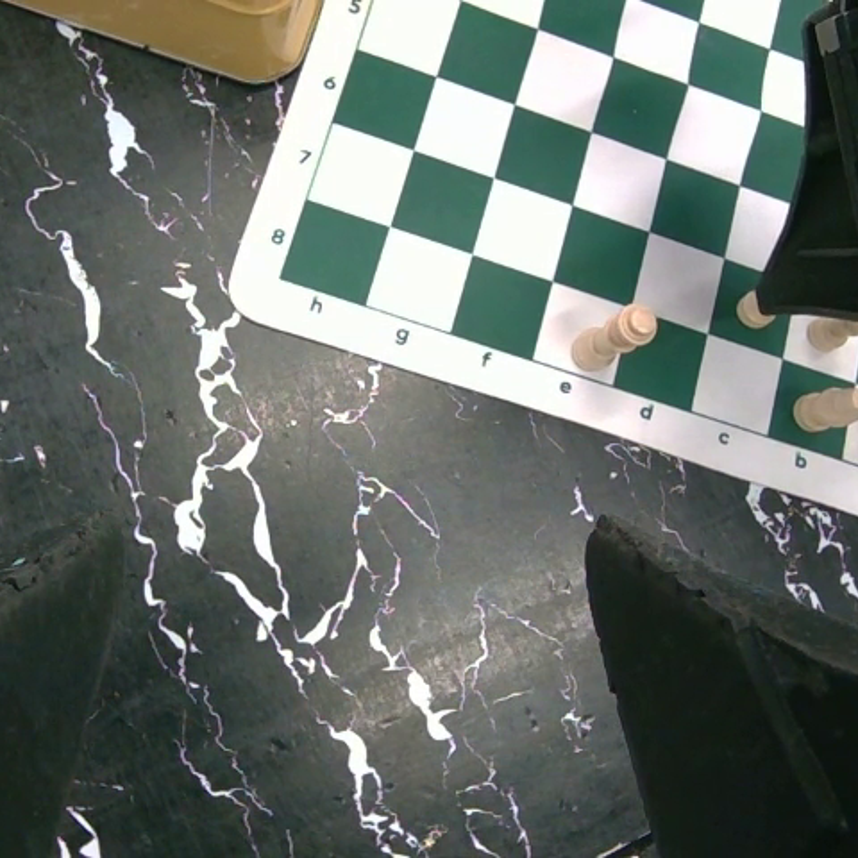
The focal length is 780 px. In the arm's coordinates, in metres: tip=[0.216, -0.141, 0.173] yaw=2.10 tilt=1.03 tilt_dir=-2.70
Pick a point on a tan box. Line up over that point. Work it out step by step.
Tan box: at (235, 36)
Spot straight below the gripper: (299, 542)
Offset right in the image ≈ -0.029 m
Offset up in the image ≈ 0.193 m
Image right, in the arm's axes = (cos(yaw), sin(yaw)) = (cos(2.10), sin(2.10)) = (-0.505, 0.863)
Image up, in the arm's axes = (-sin(yaw), cos(yaw)) = (-0.863, -0.505)
Move = offset right × image right + offset up × image up = -0.029 × (-0.505, 0.863) + 0.193 × (-0.863, -0.505) = (-0.152, -0.122) m
New position = tip + move = (0.216, -0.141) + (-0.152, -0.122) = (0.064, -0.263) m
Distance to move = √((-0.152)² + (-0.122)²) = 0.195 m
Already lined up (within 0.02 m)? 0.195 ≥ 0.02, so no
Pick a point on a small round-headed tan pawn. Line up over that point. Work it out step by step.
Small round-headed tan pawn: at (628, 331)
Spot straight below the gripper: (299, 542)
Offset right in the image ≈ 0.118 m
Offset up in the image ≈ 0.077 m
Image right, in the arm's axes = (cos(yaw), sin(yaw)) = (cos(2.10), sin(2.10)) = (-0.505, 0.863)
Image up, in the arm's axes = (-sin(yaw), cos(yaw)) = (-0.863, -0.505)
Move = offset right × image right + offset up × image up = 0.118 × (-0.505, 0.863) + 0.077 × (-0.863, -0.505) = (-0.126, 0.063) m
New position = tip + move = (0.216, -0.141) + (-0.126, 0.063) = (0.090, -0.078) m
Distance to move = √((-0.126)² + 0.063²) = 0.141 m
Already lined up (within 0.02 m)? 0.141 ≥ 0.02, so no
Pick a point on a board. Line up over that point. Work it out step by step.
Board: at (533, 168)
Spot straight below the gripper: (299, 542)
Offset right in the image ≈ 0.100 m
Offset up in the image ≈ 0.161 m
Image right, in the arm's axes = (cos(yaw), sin(yaw)) = (cos(2.10), sin(2.10)) = (-0.505, 0.863)
Image up, in the arm's axes = (-sin(yaw), cos(yaw)) = (-0.863, -0.505)
Move = offset right × image right + offset up × image up = 0.100 × (-0.505, 0.863) + 0.161 × (-0.863, -0.505) = (-0.189, 0.005) m
New position = tip + move = (0.216, -0.141) + (-0.189, 0.005) = (0.027, -0.136) m
Distance to move = √((-0.189)² + 0.005²) = 0.189 m
Already lined up (within 0.02 m)? 0.189 ≥ 0.02, so no
